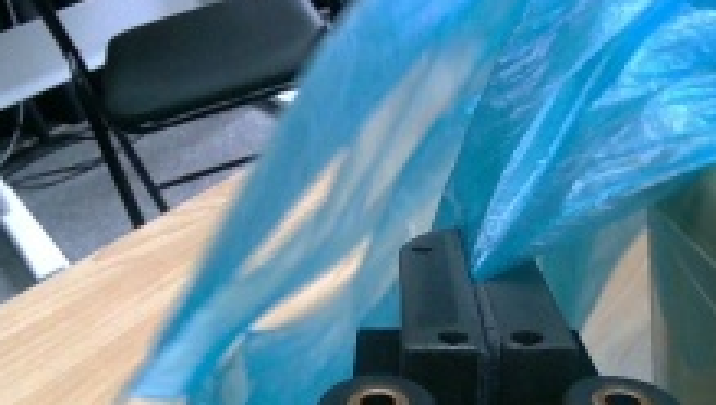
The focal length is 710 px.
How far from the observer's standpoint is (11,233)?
163.7 cm

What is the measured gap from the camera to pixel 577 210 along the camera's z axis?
0.11 meters

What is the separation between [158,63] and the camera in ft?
3.91

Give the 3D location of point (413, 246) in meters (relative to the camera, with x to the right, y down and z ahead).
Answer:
(0.009, 0.007, 0.116)

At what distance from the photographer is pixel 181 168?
175.7 centimetres

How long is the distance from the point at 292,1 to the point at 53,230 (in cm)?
82.3

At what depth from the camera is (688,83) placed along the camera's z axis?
115mm

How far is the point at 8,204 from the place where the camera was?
5.615ft

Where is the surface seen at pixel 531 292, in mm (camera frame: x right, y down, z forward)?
(23, 12, 94)

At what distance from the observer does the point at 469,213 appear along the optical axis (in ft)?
0.41

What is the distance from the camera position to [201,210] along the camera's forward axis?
469 mm

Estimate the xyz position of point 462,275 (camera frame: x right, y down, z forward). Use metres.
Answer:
(0.015, 0.010, 0.099)

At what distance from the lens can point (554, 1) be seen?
128 mm
